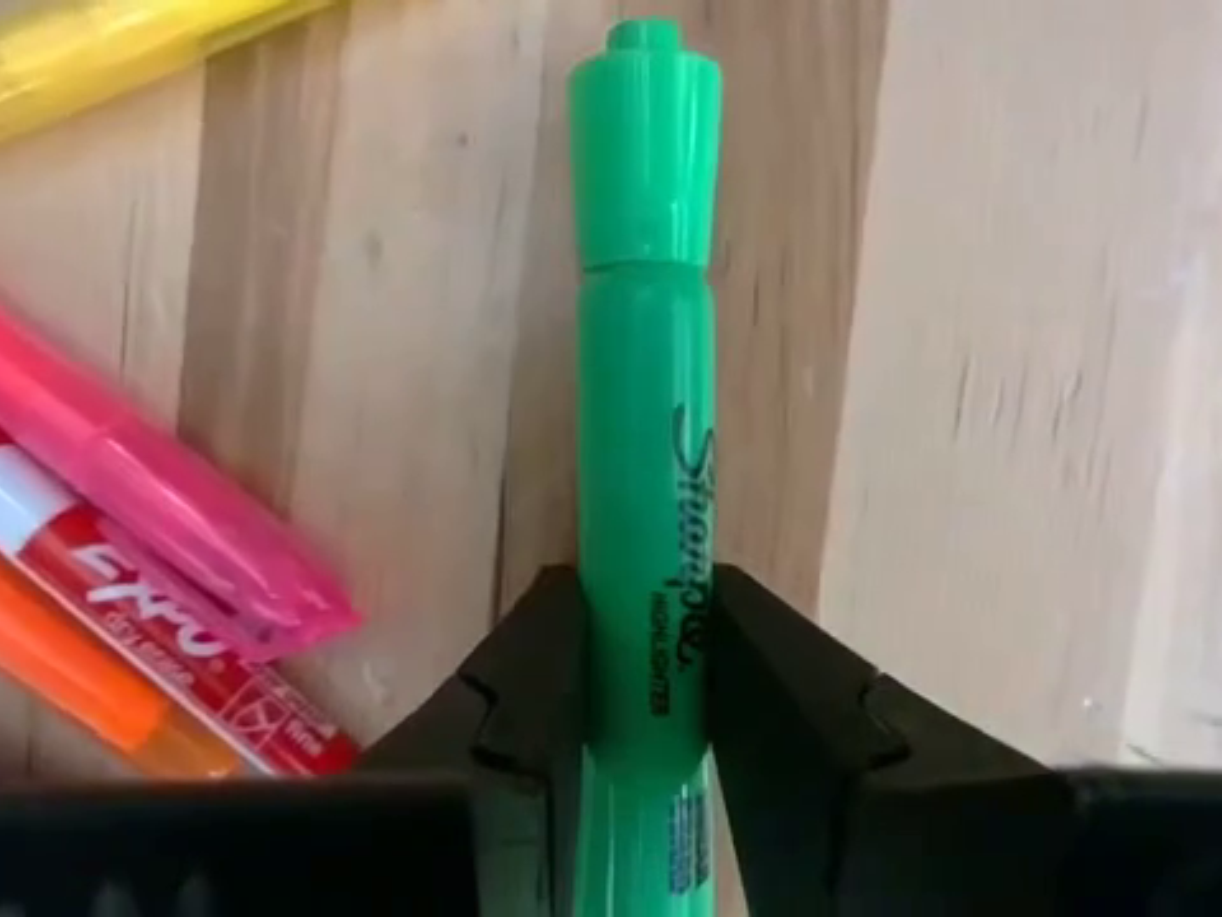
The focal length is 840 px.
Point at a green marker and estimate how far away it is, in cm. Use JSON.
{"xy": [647, 332], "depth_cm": 8.3}
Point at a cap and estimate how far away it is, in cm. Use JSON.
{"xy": [647, 128], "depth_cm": 8.2}
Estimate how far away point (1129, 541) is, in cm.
9.9
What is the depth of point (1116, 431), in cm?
9.8
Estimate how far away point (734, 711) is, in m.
0.085
